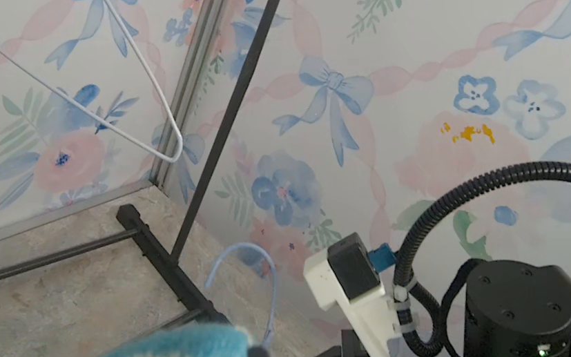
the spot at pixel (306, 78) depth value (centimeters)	83.9
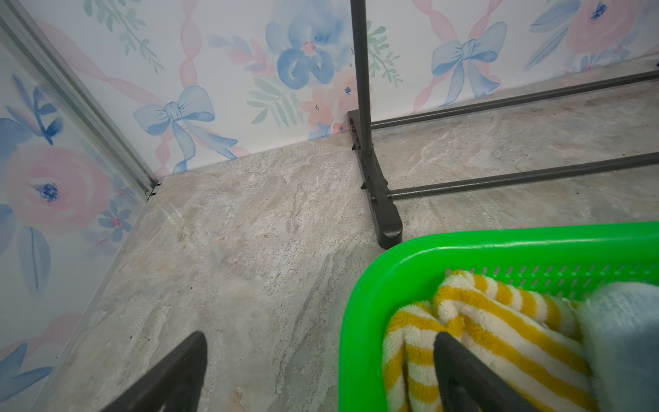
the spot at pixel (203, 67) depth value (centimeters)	39.2
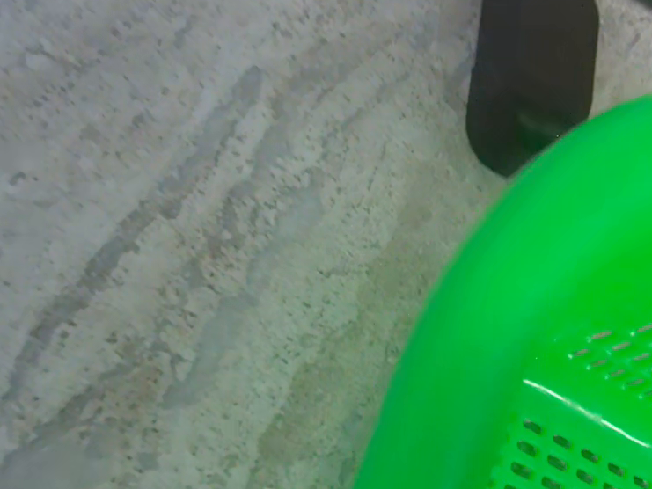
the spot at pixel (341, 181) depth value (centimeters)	16.6
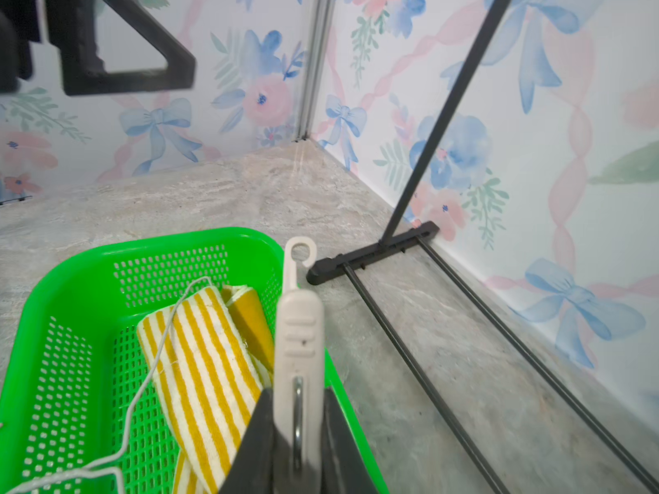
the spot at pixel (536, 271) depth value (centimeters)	50.9
